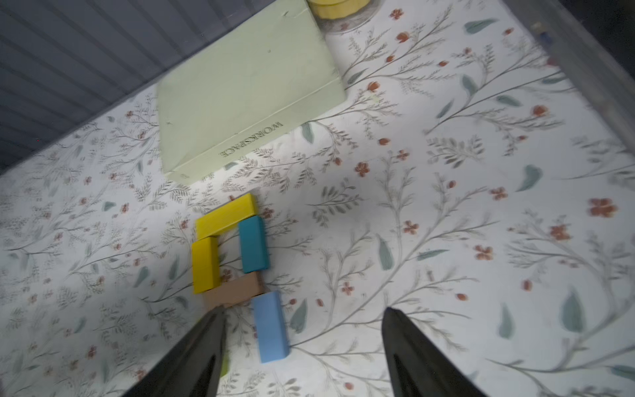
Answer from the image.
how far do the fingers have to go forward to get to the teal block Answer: 151 millimetres.
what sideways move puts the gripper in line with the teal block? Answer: Left: 66 millimetres.
